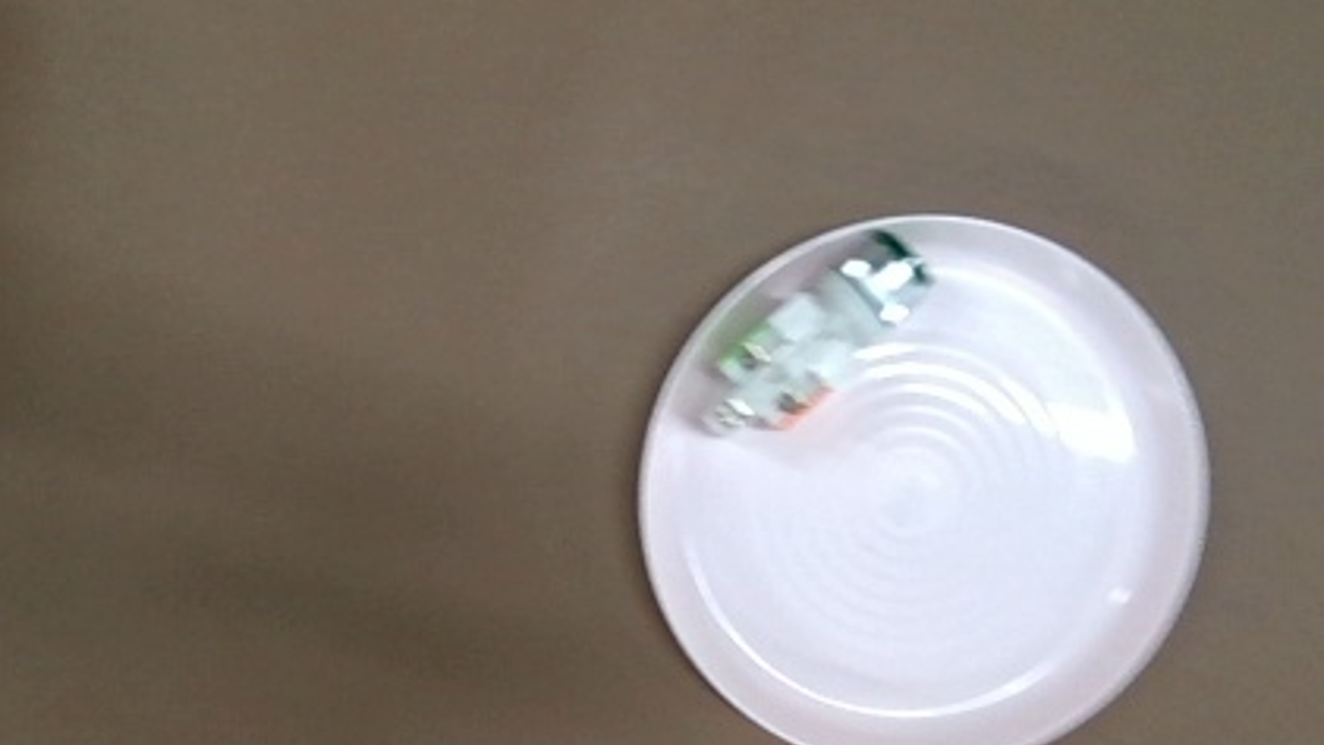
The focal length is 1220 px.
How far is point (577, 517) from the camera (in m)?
0.42
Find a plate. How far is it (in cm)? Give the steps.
Pixel: (923, 576)
Endpoints: (639, 493), (1206, 493)
Size in the image = 1206 − 639 = 567 px
Physical size ≈ 18.8 cm
Depth = focal length × physical size / size in the image = 1220 × 18.8 / 567 = 40.5 cm
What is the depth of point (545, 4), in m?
0.40
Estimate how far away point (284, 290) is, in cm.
41.4
